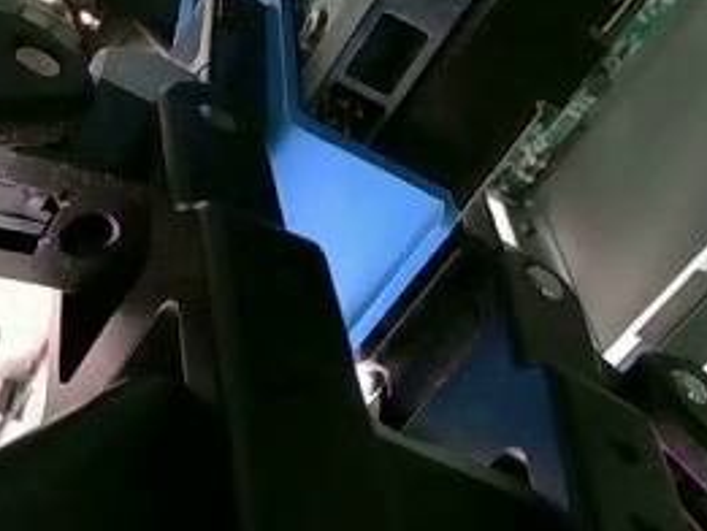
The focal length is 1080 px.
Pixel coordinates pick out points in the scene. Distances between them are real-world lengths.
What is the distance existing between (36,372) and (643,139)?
321mm

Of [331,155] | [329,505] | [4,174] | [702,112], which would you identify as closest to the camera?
[329,505]

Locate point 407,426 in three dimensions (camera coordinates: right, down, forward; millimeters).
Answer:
(6, 19, 131)

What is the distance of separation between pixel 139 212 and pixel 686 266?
27.1 centimetres

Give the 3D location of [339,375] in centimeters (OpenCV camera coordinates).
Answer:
(-0.1, 0.9, 8.8)

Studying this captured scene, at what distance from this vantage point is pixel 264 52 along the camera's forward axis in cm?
14.3

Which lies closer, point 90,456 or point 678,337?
point 90,456

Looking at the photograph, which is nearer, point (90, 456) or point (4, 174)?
point (90, 456)

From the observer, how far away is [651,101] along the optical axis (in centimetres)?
44.1

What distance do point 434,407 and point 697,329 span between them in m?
0.248

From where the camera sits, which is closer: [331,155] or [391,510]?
[391,510]

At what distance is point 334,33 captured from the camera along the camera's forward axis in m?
0.141

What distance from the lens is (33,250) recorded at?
0.106 metres

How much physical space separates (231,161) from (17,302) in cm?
45.4

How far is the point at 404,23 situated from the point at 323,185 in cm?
2.3

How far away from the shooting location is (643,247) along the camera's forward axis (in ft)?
1.275

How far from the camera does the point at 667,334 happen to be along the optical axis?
0.359 m

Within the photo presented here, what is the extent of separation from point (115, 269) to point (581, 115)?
0.400 m

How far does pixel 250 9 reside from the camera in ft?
0.505

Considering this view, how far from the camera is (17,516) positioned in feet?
0.231

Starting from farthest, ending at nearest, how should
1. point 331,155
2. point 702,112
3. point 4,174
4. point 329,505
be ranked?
point 702,112, point 331,155, point 4,174, point 329,505

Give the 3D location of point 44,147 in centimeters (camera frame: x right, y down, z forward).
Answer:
(-3.1, -1.2, 10.5)

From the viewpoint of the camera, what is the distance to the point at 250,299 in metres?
0.089
